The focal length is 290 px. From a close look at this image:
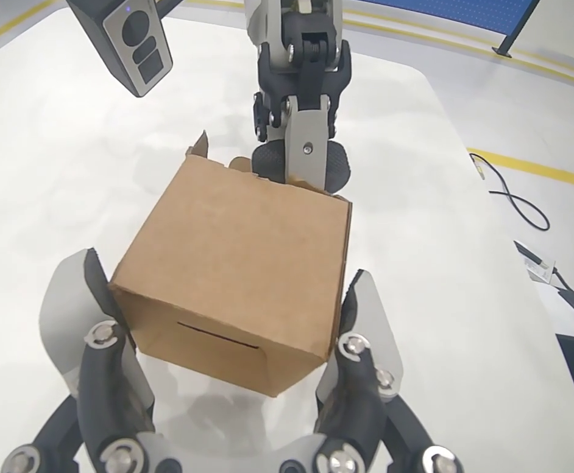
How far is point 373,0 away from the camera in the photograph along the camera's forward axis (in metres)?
2.605

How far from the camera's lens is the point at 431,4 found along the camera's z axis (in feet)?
8.567

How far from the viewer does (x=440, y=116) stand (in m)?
0.433

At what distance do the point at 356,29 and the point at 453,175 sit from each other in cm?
272.3

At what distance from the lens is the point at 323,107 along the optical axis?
0.530ft

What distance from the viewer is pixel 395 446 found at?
0.077 metres

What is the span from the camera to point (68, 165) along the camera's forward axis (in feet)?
0.737

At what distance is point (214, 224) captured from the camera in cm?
11.5

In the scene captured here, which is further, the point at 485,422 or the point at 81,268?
the point at 485,422

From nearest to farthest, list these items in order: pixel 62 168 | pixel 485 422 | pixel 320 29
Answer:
pixel 320 29
pixel 485 422
pixel 62 168

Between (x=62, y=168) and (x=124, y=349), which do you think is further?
(x=62, y=168)

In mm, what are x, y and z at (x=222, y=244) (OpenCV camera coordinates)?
(-24, 3, 109)

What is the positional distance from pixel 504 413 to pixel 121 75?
31.0cm

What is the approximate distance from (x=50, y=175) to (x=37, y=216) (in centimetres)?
4.6

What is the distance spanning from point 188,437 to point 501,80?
119.06 inches

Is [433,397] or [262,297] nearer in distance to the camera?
[262,297]

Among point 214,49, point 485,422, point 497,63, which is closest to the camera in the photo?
point 485,422

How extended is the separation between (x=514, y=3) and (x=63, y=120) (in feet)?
11.401

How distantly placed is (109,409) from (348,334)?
0.233ft

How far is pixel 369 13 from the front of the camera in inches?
105.47

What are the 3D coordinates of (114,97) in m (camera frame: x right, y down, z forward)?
(-0.184, -0.152, 0.299)

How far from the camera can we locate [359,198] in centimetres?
28.6

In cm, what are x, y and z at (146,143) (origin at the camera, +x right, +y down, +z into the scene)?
(-13.0, -8.8, 26.3)
